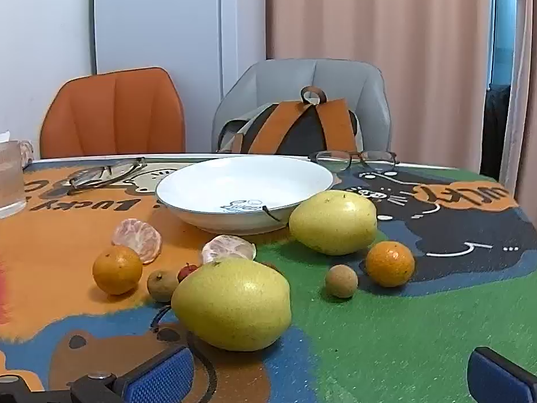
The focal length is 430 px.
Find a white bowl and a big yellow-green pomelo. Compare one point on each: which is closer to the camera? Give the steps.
White bowl: pixel (219, 195), depth ≈ 52.0 cm
Big yellow-green pomelo: pixel (235, 303), depth ≈ 25.0 cm
Comparison: 25.0 < 52.0
Closer: big yellow-green pomelo
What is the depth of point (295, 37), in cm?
159.6
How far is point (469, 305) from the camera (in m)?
0.333
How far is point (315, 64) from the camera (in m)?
1.107
